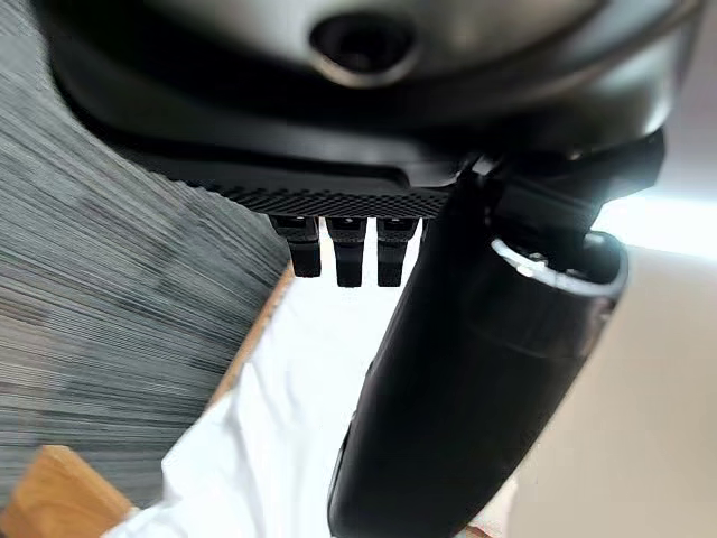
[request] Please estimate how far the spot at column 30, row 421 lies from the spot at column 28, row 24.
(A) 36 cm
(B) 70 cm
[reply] (B) 70 cm
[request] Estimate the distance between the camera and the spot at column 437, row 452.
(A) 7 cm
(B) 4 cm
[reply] (A) 7 cm
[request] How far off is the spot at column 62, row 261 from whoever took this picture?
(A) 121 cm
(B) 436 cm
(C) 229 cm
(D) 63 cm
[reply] (D) 63 cm
